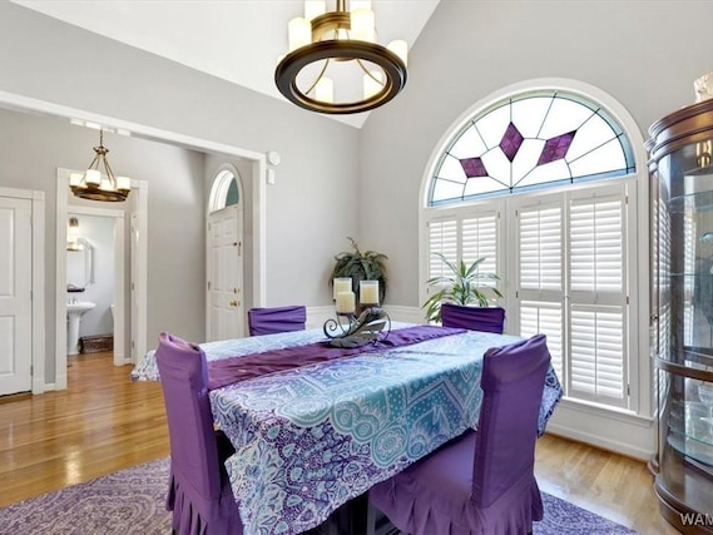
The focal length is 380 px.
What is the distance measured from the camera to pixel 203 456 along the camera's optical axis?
51.3 inches

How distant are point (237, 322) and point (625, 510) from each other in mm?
3593

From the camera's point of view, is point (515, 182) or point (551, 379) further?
point (515, 182)

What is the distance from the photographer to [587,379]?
117 inches

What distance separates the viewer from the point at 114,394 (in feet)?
13.0

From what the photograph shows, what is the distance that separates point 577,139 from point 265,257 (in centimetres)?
289

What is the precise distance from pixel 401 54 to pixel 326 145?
235 cm

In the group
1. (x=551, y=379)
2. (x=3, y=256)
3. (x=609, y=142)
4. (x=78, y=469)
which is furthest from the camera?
(x=3, y=256)

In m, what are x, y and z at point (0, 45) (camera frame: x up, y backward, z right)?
(1.45, -2.40, -2.33)

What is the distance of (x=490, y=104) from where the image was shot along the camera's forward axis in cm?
350

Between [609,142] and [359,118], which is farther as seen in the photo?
[359,118]

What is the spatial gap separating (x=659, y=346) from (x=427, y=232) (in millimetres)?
2101

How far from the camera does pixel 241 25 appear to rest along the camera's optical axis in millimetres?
3251

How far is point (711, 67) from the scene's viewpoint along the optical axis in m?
2.47

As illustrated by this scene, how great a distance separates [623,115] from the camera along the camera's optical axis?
2799 millimetres

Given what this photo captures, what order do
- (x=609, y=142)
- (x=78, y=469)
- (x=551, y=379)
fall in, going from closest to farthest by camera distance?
(x=551, y=379) → (x=78, y=469) → (x=609, y=142)

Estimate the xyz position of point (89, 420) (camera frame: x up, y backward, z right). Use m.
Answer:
(-1.33, -3.22, -2.32)

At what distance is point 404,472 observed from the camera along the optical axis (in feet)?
4.85

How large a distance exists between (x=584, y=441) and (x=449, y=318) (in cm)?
135

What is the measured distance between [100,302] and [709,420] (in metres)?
8.00

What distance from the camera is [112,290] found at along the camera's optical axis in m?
6.89

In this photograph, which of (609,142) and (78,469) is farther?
(609,142)

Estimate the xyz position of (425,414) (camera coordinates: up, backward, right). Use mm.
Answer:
(-562, -1488, 261)
